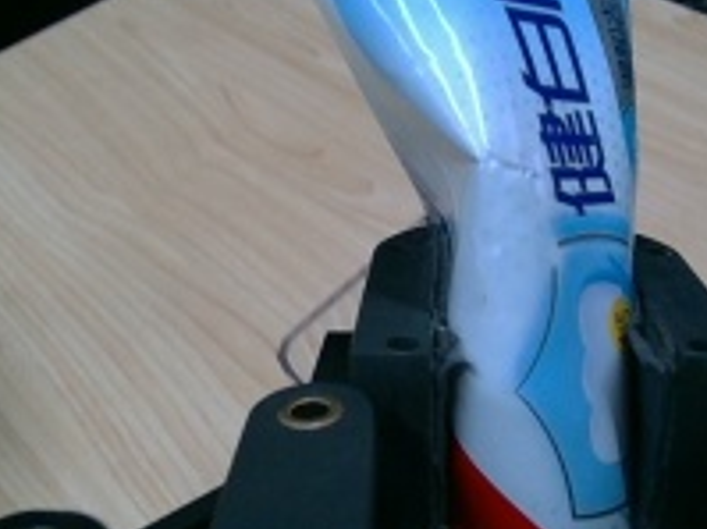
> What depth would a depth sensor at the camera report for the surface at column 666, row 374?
Estimated at 7.5 cm.
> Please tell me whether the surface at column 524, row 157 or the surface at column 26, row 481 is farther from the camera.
The surface at column 26, row 481 sits farther back.
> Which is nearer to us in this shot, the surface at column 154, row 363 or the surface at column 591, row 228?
The surface at column 591, row 228 is nearer.
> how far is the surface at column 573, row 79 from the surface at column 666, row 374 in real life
Best guess: 3.6 cm.
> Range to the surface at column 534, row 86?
It's about 8.7 cm away.
